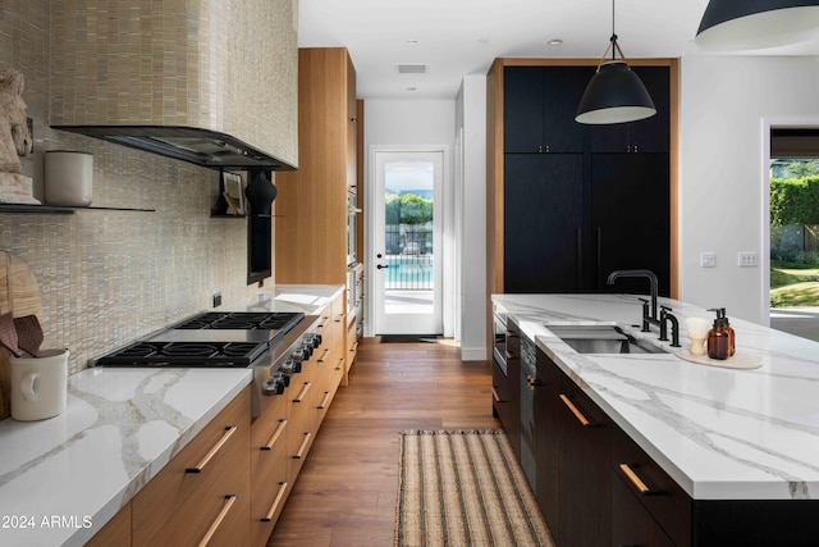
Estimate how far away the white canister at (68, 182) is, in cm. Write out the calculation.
Edge pixels: (68, 150), (68, 206)
Physical span ≈ 16.1 cm
Span in the image = 206 - 150 = 56 px
Focal length ≈ 580 px
Depth = focal length * physical span / span in the image = 580 * 16.1 / 56 = 166.8 cm
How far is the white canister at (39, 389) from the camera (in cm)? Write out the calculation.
Edge pixels: (40, 350), (40, 420)
Physical span ≈ 16.7 cm
Span in the image = 420 - 350 = 70 px
Depth = focal length * physical span / span in the image = 580 * 16.7 / 70 = 138.4 cm
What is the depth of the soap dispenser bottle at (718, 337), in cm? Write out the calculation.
Edge pixels: (718, 308), (718, 360)
Physical span ≈ 16.9 cm
Span in the image = 360 - 308 = 52 px
Depth = focal length * physical span / span in the image = 580 * 16.9 / 52 = 188.5 cm
